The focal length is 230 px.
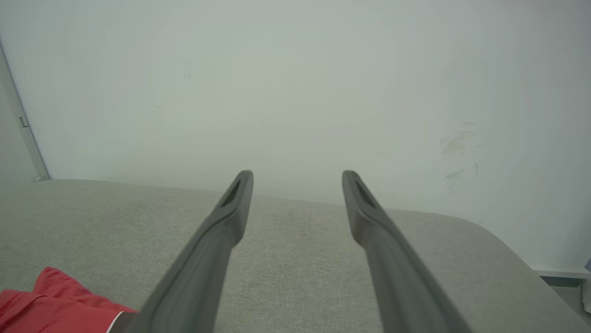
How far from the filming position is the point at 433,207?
651mm

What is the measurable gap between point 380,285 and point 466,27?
2.158ft

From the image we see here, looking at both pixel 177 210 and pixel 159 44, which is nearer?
pixel 177 210

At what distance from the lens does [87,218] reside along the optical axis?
0.388 meters

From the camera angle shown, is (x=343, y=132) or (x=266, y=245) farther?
(x=343, y=132)

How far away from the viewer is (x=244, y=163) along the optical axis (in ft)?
2.242

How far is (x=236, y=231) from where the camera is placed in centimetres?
8.1

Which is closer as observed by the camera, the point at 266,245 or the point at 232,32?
the point at 266,245

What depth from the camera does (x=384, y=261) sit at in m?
0.067

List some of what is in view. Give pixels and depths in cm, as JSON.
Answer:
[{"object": "red garment", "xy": [51, 305], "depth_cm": 20.4}]

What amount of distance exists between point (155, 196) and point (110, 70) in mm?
451

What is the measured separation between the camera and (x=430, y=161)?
60.9 cm

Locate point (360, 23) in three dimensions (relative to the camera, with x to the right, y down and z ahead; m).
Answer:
(0.155, -0.329, 0.521)

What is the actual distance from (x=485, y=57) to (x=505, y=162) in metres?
0.283

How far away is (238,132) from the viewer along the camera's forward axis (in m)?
0.655

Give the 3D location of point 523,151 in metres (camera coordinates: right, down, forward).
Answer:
(0.601, -0.033, 0.566)

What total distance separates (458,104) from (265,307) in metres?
0.618

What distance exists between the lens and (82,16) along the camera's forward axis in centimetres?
60.0
